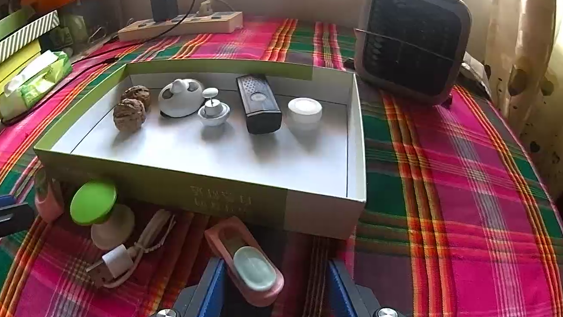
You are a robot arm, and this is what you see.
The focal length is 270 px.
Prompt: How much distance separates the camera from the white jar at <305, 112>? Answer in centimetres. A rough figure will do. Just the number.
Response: 19

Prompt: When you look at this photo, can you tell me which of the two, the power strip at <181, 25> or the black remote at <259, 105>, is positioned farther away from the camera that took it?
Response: power strip

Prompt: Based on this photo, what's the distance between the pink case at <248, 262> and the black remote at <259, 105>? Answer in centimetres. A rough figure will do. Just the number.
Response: 12

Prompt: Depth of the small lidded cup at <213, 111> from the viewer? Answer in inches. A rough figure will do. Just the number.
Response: 8

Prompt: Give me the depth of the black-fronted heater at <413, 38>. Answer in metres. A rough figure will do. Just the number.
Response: 0.20

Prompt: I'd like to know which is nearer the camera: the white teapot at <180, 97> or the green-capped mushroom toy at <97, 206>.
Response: green-capped mushroom toy

